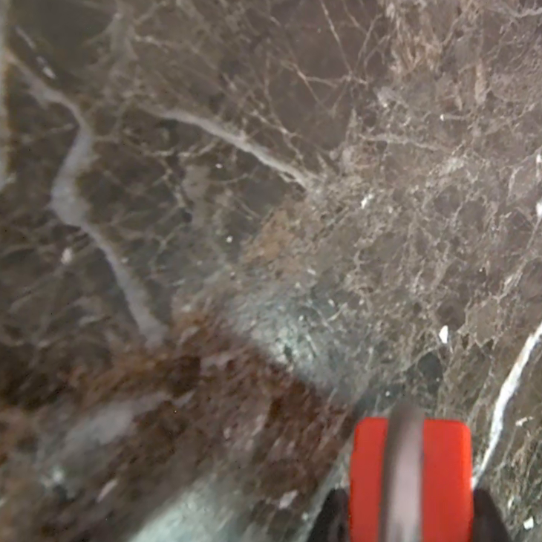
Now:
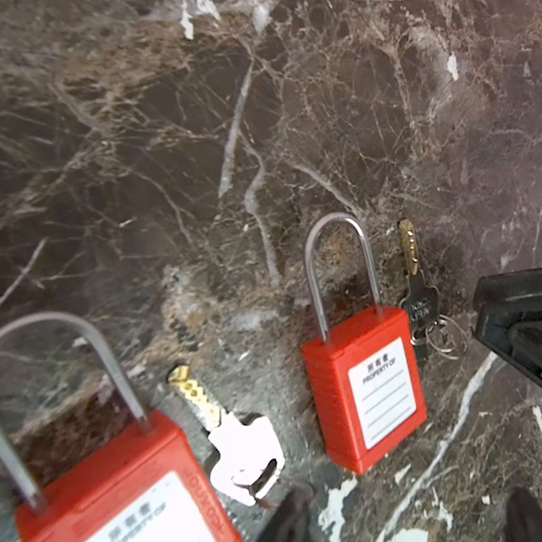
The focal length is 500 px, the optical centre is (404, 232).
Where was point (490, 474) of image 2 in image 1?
[532, 492]
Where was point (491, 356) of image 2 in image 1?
[529, 344]
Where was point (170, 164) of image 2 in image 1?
out of view
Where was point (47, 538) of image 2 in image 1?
out of view
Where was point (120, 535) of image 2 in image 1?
out of view
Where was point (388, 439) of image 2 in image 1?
out of view
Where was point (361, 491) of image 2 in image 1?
out of view
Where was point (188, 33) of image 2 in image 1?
out of view
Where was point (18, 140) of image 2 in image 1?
out of view
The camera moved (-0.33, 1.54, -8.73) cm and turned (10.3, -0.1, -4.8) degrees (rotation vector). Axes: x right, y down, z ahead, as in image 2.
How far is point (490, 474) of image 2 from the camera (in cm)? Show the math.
Match in image 1: (532, 492)
Lens distortion: small, but non-square pixels can throw off triangulation
Depth ~ 26.9 cm
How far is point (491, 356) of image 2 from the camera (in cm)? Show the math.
Match in image 1: (529, 344)
Lens distortion: small, but non-square pixels can throw off triangulation
Depth ~ 27.0 cm
